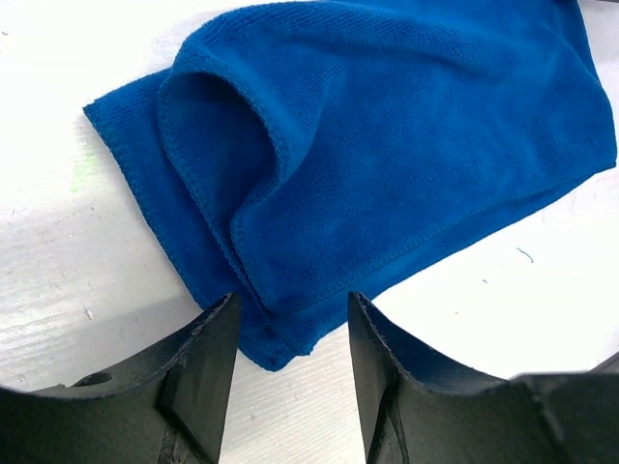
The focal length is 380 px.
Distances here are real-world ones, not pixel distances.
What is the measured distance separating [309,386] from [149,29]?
0.605 feet

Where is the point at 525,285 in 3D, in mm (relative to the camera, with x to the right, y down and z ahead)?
(157, 38, 280)

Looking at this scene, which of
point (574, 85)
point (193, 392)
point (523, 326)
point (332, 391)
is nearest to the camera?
point (193, 392)

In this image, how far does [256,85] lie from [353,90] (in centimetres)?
5.7

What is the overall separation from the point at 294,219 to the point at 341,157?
0.122 ft

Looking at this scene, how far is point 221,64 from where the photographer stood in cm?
12.7

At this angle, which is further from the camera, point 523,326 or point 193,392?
point 523,326

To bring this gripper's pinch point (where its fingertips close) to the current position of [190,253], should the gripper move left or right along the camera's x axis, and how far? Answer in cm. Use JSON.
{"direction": "left", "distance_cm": 4.6}

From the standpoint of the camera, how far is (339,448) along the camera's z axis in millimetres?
218

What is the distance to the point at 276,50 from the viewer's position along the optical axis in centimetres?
14.7

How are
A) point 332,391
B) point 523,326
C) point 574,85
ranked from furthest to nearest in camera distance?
point 523,326, point 574,85, point 332,391

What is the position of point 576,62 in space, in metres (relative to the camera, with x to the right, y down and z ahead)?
(0.162, -0.107, 0.231)

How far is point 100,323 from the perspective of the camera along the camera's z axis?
15.4 cm

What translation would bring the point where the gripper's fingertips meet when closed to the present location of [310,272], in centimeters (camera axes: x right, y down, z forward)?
(0.6, -0.7, 2.8)

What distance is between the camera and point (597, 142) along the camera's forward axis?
0.241m

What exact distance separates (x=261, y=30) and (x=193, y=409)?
0.130 meters

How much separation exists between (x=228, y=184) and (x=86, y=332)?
8.4 cm

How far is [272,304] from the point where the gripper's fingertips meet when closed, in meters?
0.026

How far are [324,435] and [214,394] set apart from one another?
0.444 feet

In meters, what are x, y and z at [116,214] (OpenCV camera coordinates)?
(-0.081, -0.009, 0.152)

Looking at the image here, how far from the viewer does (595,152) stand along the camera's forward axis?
241mm

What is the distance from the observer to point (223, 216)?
0.161 metres

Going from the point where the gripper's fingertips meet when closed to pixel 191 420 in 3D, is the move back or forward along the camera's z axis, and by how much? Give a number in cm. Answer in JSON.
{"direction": "back", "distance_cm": 6.8}

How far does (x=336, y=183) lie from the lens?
0.178 meters

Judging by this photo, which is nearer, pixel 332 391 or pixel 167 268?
pixel 167 268

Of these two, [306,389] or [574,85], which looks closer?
[306,389]

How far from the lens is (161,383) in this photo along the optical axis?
0.068 metres
